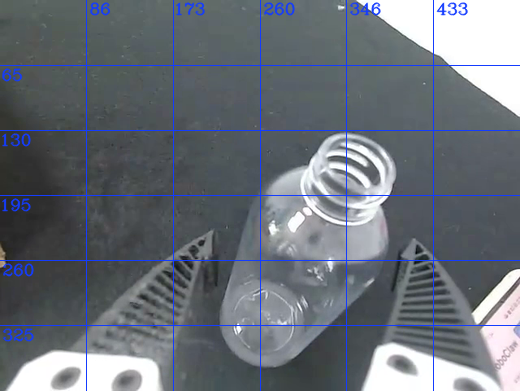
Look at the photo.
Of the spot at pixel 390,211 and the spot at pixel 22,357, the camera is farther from the spot at pixel 390,211.
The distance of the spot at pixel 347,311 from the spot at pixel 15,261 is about 0.16m.
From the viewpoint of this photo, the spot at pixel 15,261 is 0.17m away.
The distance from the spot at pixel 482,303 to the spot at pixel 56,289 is 0.21m.
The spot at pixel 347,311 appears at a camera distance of 0.18m.
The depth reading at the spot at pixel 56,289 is 0.17m.
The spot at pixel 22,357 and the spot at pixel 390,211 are 0.19m apart.
